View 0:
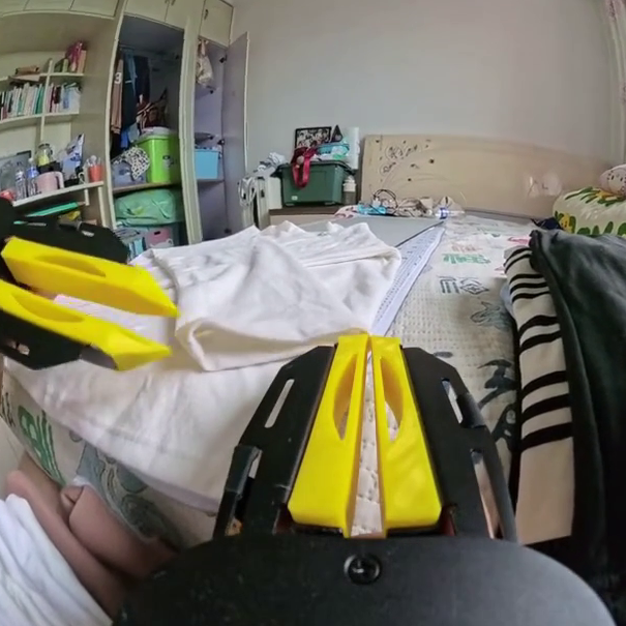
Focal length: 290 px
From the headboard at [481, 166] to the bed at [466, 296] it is 2.4 meters.
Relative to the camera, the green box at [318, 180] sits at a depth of 2.3 meters.
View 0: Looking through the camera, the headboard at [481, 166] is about 2.0 meters away.
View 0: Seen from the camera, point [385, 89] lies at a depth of 2.2 meters.
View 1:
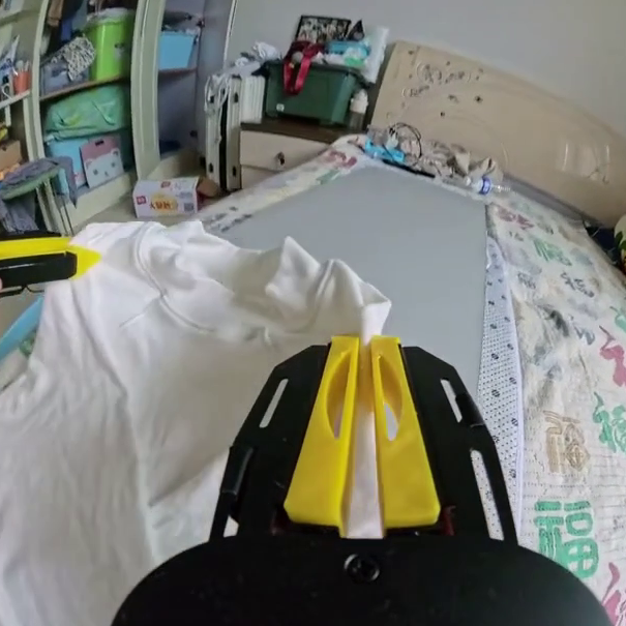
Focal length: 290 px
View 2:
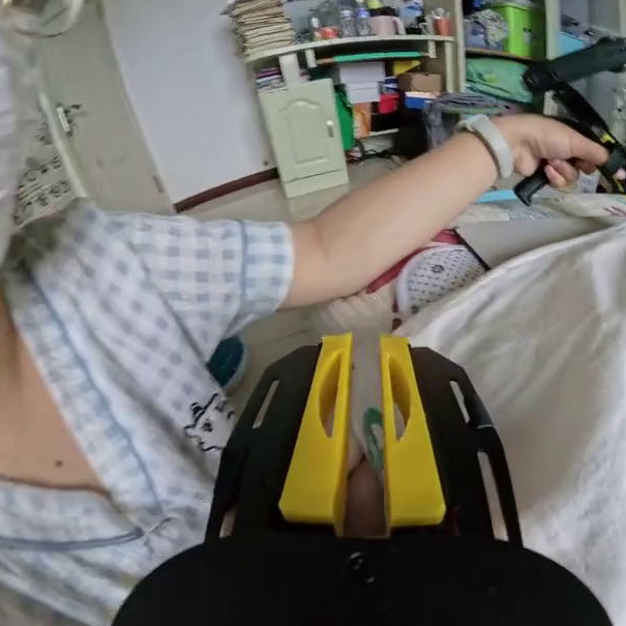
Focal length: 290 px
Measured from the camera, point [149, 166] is 2.2 meters away.
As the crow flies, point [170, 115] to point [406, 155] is 2.0 meters.
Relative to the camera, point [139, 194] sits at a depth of 2.0 meters.
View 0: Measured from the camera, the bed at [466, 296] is 0.4 meters away.
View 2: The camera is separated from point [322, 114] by 1.7 meters.
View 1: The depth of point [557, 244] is 0.8 meters.
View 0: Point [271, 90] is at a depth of 2.5 meters.
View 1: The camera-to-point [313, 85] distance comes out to 1.5 meters.
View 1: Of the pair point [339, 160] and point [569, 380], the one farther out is point [339, 160].
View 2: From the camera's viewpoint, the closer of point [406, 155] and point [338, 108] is point [338, 108].
